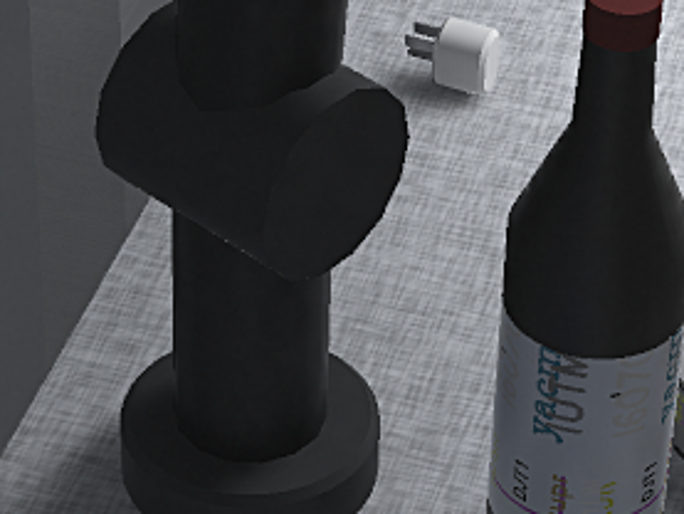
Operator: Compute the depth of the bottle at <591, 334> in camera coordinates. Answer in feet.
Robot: 4.1 feet
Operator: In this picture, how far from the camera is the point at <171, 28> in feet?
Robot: 4.2 feet
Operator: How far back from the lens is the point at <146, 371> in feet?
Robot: 4.7 feet
